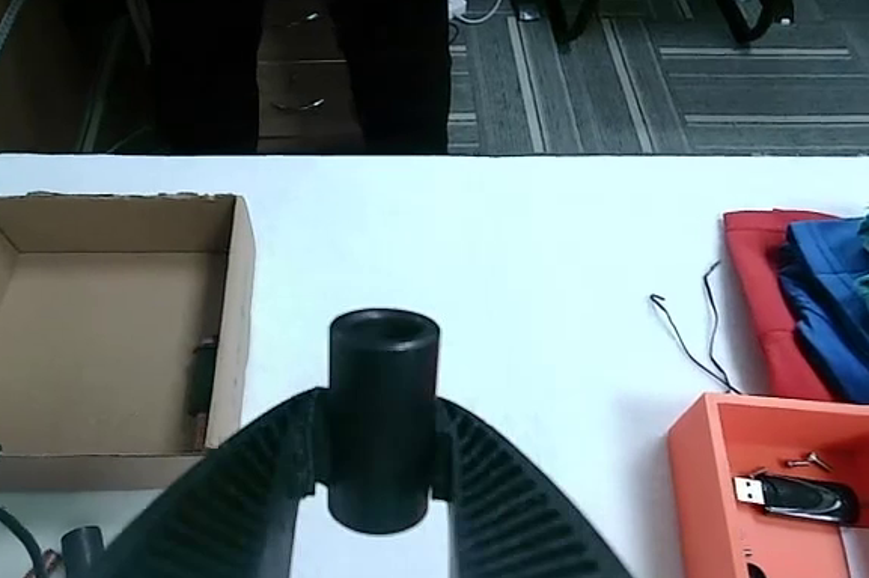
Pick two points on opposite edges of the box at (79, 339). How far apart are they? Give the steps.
Actual span ≈ 15.7 cm
Opposite edges: (79, 196), (79, 488)
Span in pixels = 488 - 196 = 292 px
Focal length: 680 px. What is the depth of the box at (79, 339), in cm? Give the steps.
Depth = focal length * actual span / span in pixels = 680 * 15.7 / 292 = 36.6 cm
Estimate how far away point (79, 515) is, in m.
0.334
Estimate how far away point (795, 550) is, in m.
0.326
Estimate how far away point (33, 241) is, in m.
0.400
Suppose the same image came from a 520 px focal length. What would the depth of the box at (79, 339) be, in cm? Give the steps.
Depth = focal length * actual span / span in pixels = 520 * 15.7 / 292 = 28.0 cm
